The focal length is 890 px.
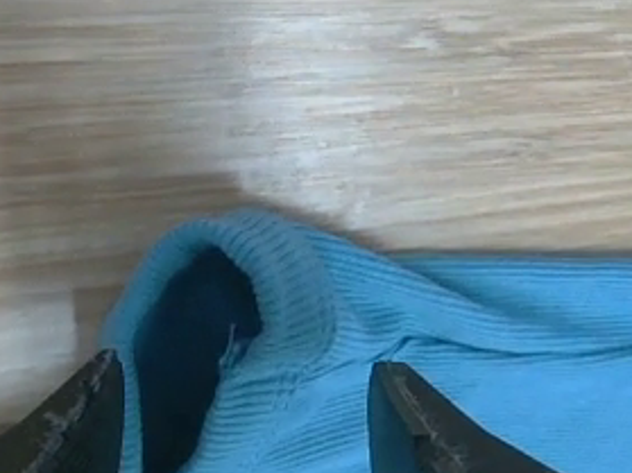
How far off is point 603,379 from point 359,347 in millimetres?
74

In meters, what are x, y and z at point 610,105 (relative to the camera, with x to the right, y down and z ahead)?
(0.063, -0.028, 0.195)

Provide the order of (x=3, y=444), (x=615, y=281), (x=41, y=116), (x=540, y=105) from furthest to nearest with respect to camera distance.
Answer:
(x=615, y=281) > (x=540, y=105) > (x=41, y=116) > (x=3, y=444)

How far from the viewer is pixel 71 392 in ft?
0.39

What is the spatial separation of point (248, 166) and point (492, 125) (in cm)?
5.3

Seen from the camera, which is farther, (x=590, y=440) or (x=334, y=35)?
(x=590, y=440)

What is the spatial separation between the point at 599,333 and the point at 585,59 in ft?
0.22

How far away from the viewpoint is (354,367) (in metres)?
0.19

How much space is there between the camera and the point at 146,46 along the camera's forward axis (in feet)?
0.50

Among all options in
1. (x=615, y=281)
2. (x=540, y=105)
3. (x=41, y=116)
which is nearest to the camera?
(x=41, y=116)

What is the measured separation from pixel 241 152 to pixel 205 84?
0.049 ft

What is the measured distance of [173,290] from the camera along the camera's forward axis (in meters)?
0.16

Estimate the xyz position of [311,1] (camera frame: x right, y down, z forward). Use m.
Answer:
(-0.001, -0.042, 0.160)

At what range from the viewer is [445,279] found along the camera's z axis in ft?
0.64

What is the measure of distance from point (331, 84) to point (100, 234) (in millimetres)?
51

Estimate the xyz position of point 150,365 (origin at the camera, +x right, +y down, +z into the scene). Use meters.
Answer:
(-0.031, 0.024, 0.162)

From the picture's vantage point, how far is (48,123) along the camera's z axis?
0.491ft

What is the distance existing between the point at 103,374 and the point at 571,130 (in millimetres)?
116

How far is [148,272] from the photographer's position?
0.16m

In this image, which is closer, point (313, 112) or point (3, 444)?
point (3, 444)

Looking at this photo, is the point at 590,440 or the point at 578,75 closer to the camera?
the point at 578,75

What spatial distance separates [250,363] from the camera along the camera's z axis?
0.509 feet

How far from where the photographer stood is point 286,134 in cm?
16.8
